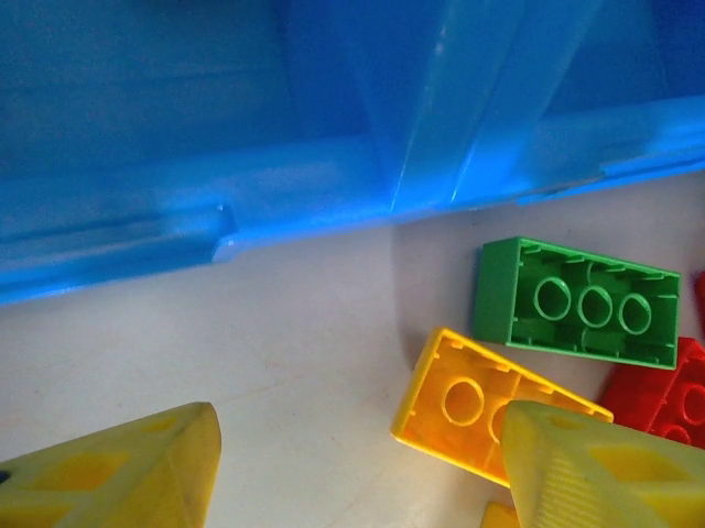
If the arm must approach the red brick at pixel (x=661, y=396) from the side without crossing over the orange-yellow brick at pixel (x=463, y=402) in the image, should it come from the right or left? Right
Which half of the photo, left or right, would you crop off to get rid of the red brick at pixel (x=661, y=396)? Right
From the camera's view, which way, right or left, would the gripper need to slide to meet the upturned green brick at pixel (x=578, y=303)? Right
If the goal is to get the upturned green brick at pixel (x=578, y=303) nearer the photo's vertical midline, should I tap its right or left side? Right
